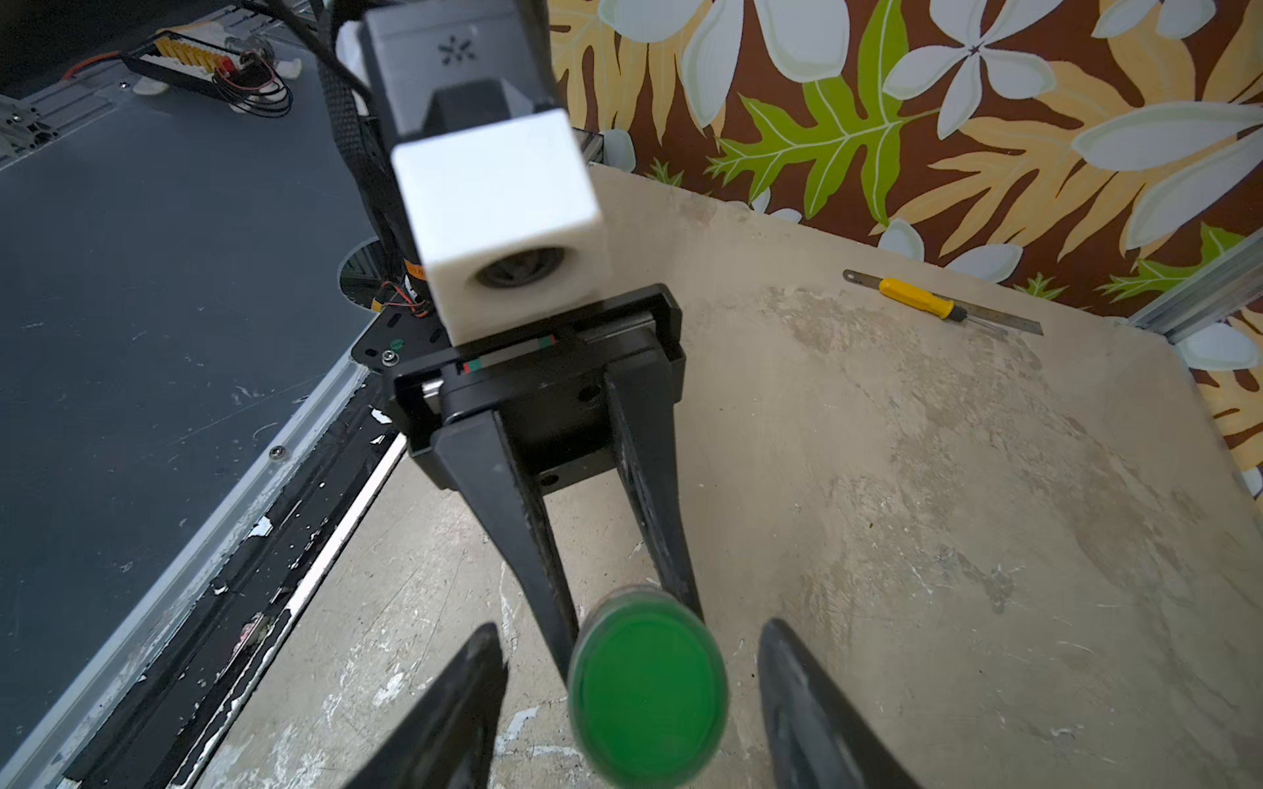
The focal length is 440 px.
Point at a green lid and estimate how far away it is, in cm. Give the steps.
Location: (646, 664)
Opposite edges: (568, 687), (726, 687)
Apparent span = 726 − 568 = 158 px
Real span ≈ 3.2 cm
Distance = focal length × real span ÷ apparent span = 440 × 3.2 ÷ 158 = 8.9 cm
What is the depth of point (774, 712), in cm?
7.9
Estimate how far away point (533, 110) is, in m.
0.076
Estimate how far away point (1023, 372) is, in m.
0.454
